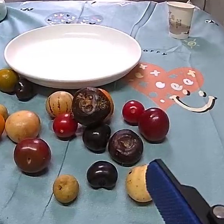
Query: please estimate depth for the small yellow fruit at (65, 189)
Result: The camera is 21.4 centimetres from the small yellow fruit at (65, 189).
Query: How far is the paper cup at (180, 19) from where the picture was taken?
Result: That's 53.3 centimetres.
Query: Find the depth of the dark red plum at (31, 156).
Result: About 23.3 centimetres.
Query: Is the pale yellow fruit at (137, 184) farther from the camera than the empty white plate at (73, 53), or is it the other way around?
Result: The empty white plate, I'd say.
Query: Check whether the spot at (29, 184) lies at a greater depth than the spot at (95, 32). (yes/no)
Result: No
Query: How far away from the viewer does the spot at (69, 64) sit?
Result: It's 42.9 centimetres away.
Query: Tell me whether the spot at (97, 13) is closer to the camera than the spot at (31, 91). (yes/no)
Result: No
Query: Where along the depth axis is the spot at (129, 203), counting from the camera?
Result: Depth: 23.1 centimetres.
